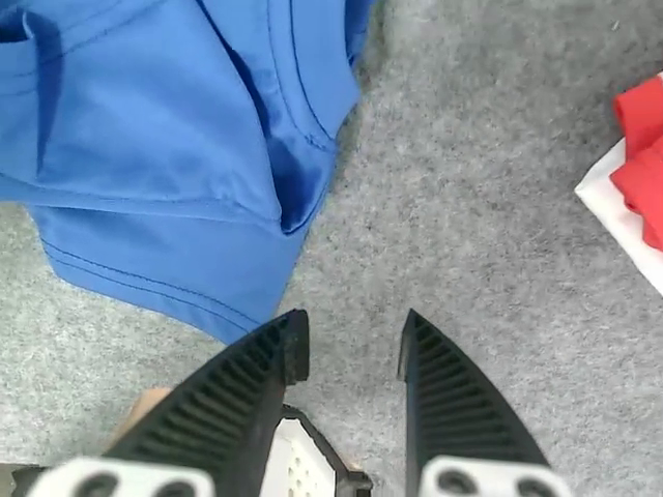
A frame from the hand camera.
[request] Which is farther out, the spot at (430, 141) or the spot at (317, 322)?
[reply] spot at (317, 322)
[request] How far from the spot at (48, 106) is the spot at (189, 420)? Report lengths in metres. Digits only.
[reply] 0.149
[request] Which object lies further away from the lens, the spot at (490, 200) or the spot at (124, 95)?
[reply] spot at (490, 200)
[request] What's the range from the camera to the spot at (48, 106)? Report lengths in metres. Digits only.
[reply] 0.177
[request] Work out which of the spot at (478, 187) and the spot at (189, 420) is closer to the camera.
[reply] spot at (189, 420)
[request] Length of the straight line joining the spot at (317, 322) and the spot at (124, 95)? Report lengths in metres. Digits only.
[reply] 0.133
